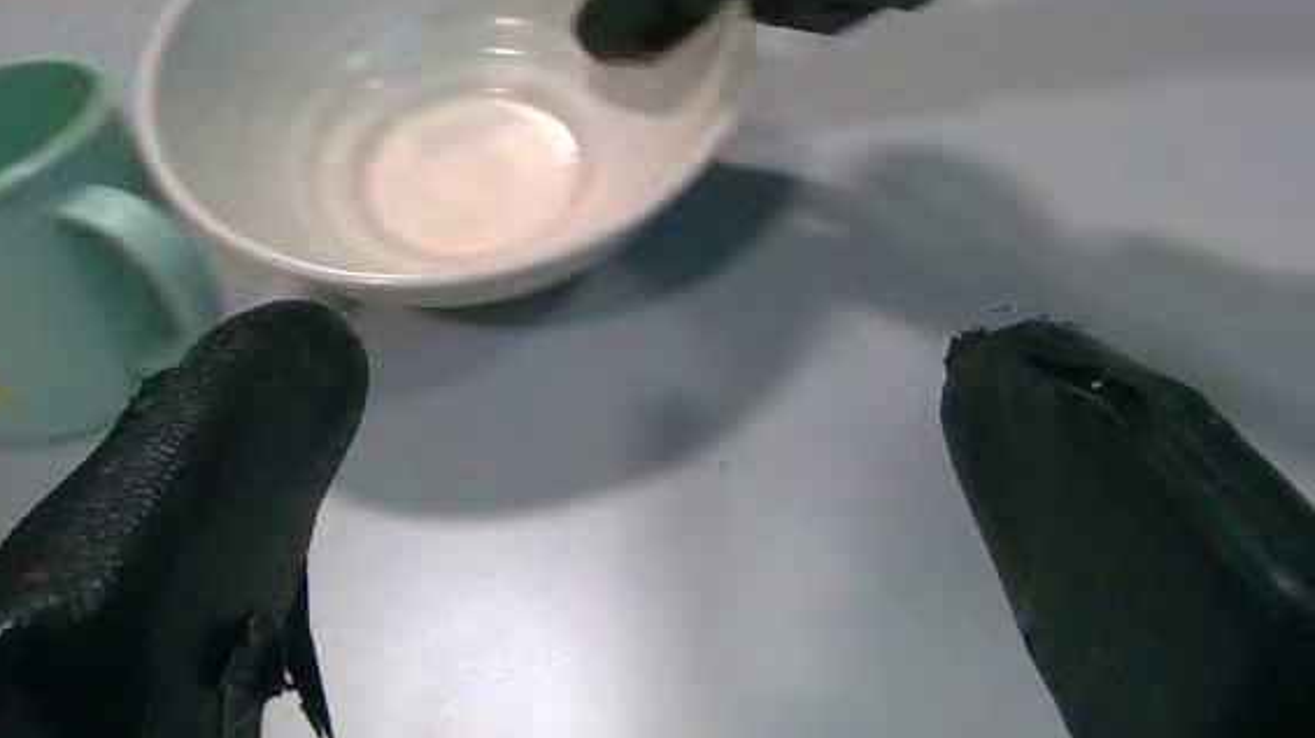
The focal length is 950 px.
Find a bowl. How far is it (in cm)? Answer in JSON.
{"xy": [375, 110], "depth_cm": 32.4}
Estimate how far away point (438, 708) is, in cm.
20.5
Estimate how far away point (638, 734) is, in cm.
19.5
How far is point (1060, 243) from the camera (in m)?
0.280
